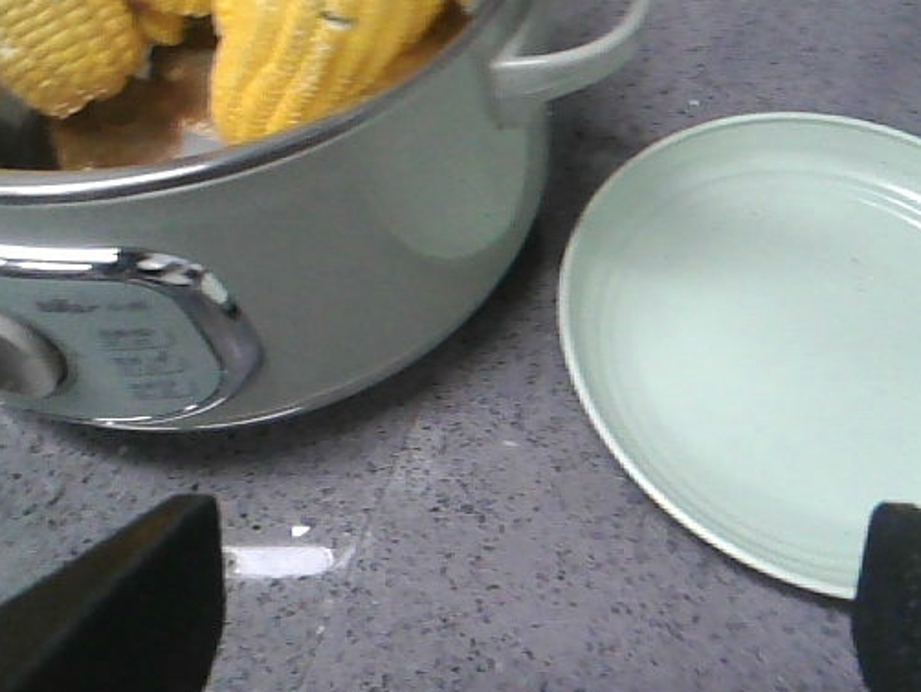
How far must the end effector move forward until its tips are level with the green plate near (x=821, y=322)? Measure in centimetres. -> 21.8 centimetres.
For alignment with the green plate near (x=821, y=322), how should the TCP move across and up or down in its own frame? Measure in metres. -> 0.103 metres to the right, 0.046 metres down.
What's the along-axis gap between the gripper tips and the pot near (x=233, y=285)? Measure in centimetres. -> 12.0 centimetres.
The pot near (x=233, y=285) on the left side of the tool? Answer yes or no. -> Yes.
